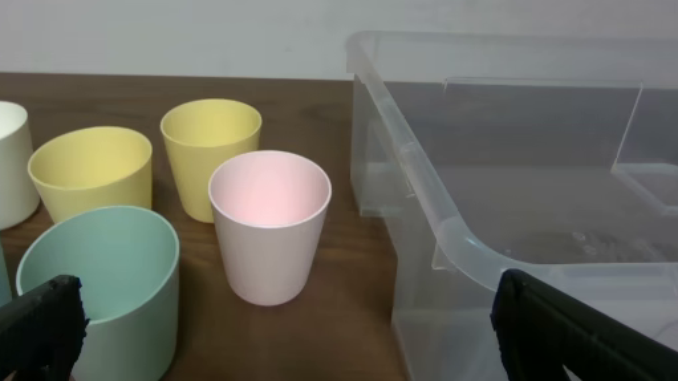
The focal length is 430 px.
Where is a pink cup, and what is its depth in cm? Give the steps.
Pixel: (270, 186)
Endpoints: (270, 152), (270, 304)
Size in the image = 304 - 152 = 152 px
Actual size: about 10.0 cm
Depth = focal length * actual size / size in the image = 430 * 10.0 / 152 = 28.3 cm
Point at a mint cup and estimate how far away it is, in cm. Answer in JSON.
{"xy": [113, 247], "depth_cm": 25.3}
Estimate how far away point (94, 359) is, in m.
0.194
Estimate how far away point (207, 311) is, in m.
0.283
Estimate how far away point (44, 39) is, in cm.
57.2
